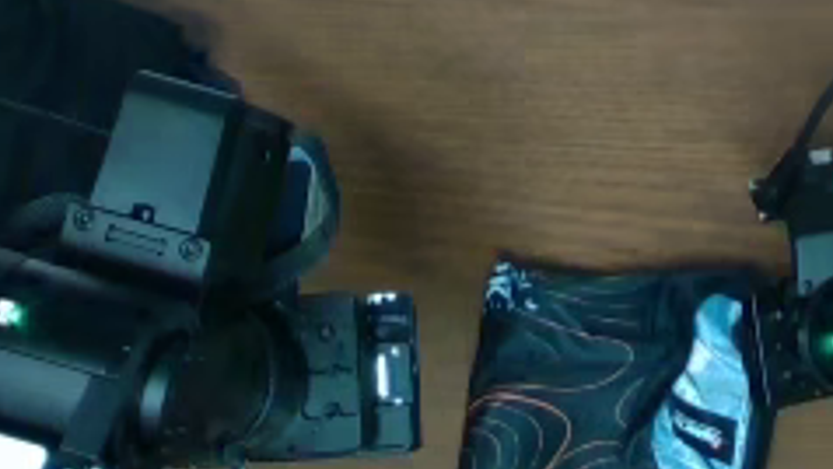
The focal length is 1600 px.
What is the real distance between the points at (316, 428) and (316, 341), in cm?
3.5
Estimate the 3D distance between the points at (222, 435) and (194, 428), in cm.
8.3
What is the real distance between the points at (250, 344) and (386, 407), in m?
0.080
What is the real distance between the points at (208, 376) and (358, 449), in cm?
13.2
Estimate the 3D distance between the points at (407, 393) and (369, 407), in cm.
1.7
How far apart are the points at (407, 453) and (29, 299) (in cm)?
21.1
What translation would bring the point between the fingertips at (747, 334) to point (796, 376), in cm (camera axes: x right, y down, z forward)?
1.2, 2.5, -10.1
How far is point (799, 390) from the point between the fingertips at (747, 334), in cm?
10.6
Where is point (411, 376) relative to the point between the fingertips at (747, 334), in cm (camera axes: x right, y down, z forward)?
-17.7, 2.4, -28.6
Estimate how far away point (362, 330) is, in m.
0.639
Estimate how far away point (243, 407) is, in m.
0.588
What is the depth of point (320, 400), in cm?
63.6
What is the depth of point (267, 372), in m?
0.601
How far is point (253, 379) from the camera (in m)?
0.589
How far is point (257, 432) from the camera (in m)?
0.618
